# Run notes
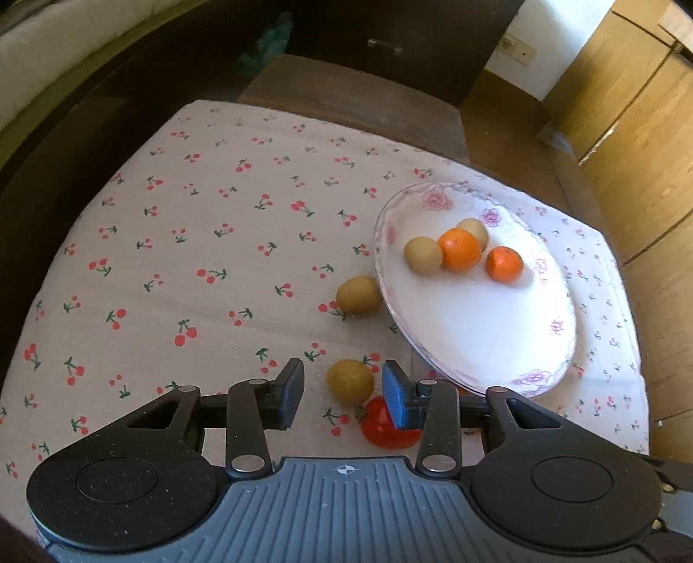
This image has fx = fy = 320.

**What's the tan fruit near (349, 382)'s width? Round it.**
3 centimetres

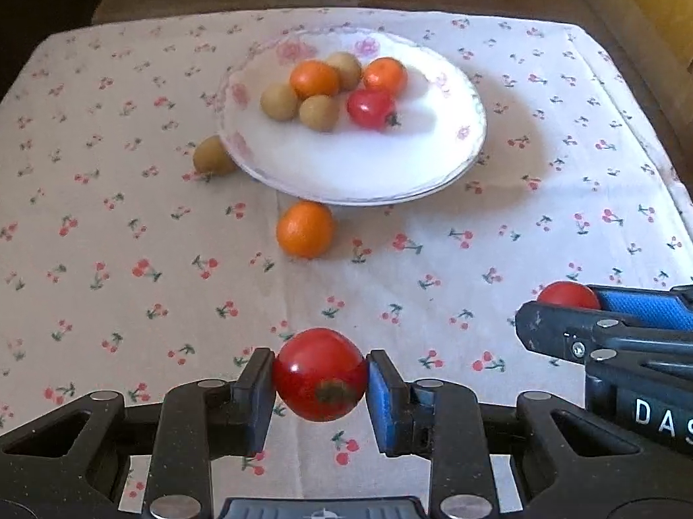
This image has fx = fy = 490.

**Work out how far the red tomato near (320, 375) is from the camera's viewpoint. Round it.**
14 centimetres

